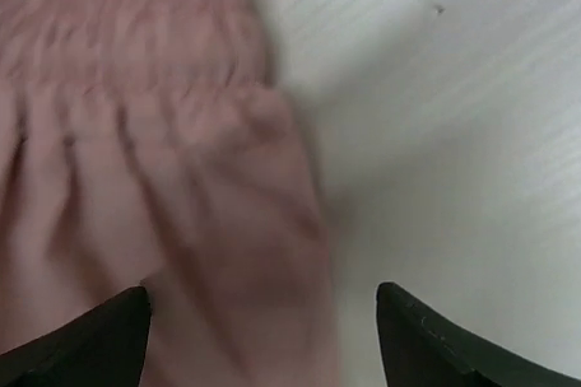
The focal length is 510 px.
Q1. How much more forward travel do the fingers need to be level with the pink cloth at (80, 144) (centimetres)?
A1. 3.8 centimetres

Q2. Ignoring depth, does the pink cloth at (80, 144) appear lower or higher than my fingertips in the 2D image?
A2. higher

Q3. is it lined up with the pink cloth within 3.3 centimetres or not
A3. no

